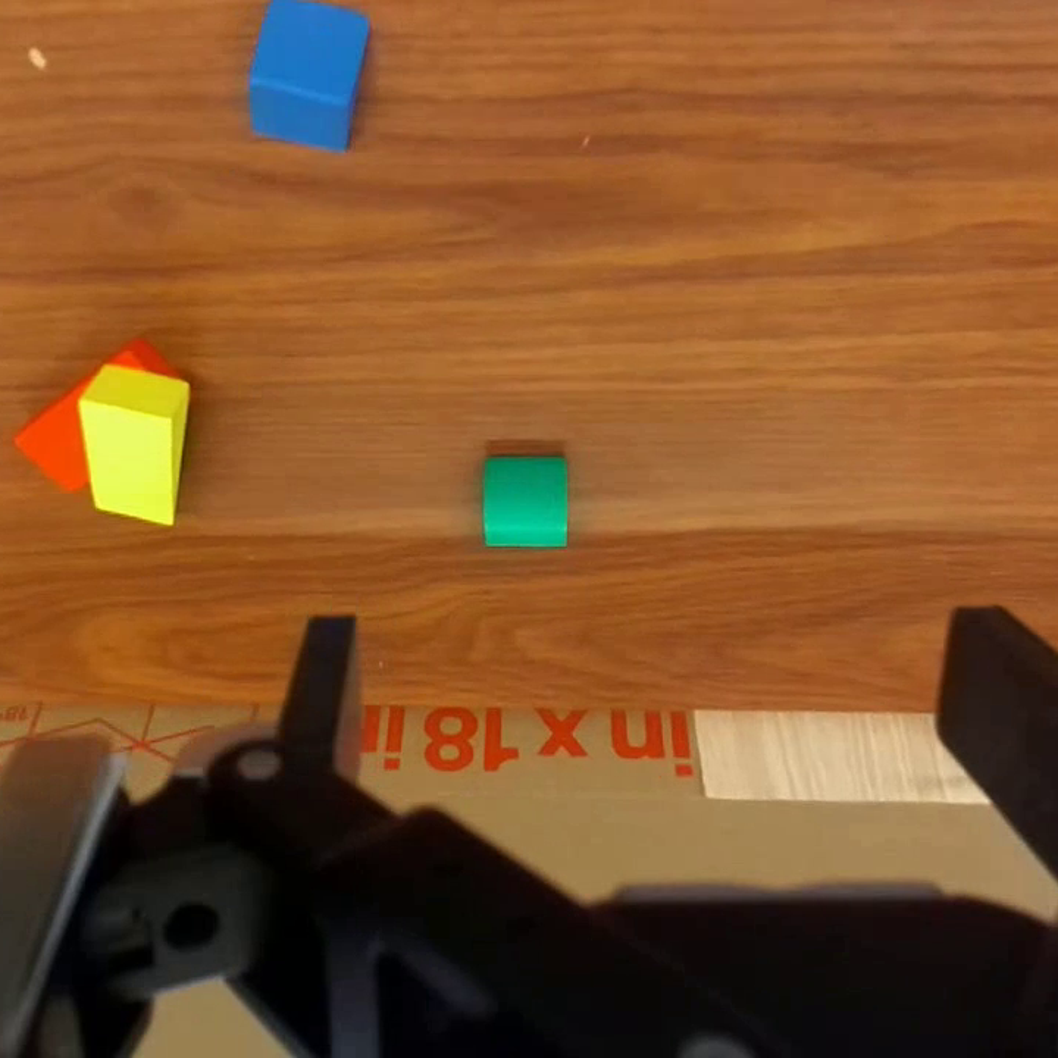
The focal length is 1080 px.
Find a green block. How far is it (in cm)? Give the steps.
Location: (528, 512)
Endpoints: (525, 457), (525, 547)
Span in the image = 547 - 457 = 90 px
Actual span ≈ 3.2 cm
Depth = focal length × actual span / span in the image = 1080 × 3.2 / 90 = 38.4 cm
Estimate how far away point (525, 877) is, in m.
0.089
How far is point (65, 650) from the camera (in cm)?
46.4
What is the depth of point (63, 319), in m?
0.374
